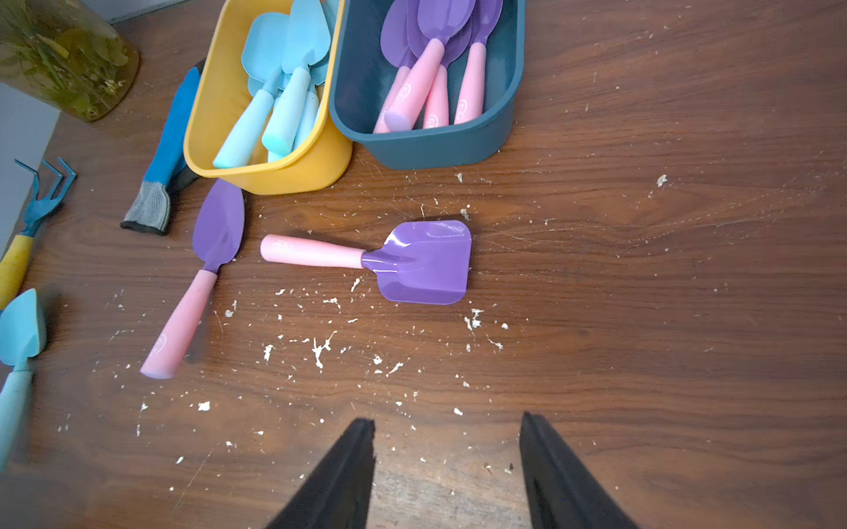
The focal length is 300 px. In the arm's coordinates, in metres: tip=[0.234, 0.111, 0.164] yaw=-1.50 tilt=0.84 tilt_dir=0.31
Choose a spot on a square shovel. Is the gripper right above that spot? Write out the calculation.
Square shovel: at (426, 263)
Where the gripper would land: (488, 404)
Error right in the picture ≈ -0.047 m
Error up in the picture ≈ 0.108 m
Picture right, in the arm's axes = (cos(yaw), sin(yaw)) = (cos(-1.50), sin(-1.50)) = (0.071, -0.997)
Picture up, in the arm's axes = (-sin(yaw), cos(yaw)) = (0.997, 0.071)
Move = error right × picture right + error up × picture up = -0.047 × (0.071, -0.997) + 0.108 × (0.997, 0.071) = (0.104, 0.055) m
Target = tip + move = (0.234, 0.111) + (0.104, 0.055) = (0.338, 0.166) m
Length of the move = √(0.104² + 0.055²) = 0.118 m
Lined up (within 0.02 m)? 0.118 ≥ 0.02, so no
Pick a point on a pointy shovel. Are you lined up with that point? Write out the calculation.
Pointy shovel: at (219, 230)
Where the gripper would land: (488, 404)
Error right in the picture ≈ -0.305 m
Error up in the picture ≈ 0.169 m
Picture right, in the arm's axes = (cos(yaw), sin(yaw)) = (cos(-1.50), sin(-1.50)) = (0.071, -0.997)
Picture up, in the arm's axes = (-sin(yaw), cos(yaw)) = (0.997, 0.071)
Move = error right × picture right + error up × picture up = -0.305 × (0.071, -0.997) + 0.169 × (0.997, 0.071) = (0.147, 0.316) m
Target = tip + move = (0.234, 0.111) + (0.147, 0.316) = (0.381, 0.427) m
Length of the move = √(0.147² + 0.316²) = 0.349 m
Lined up (within 0.02 m)? 0.349 ≥ 0.02, so no
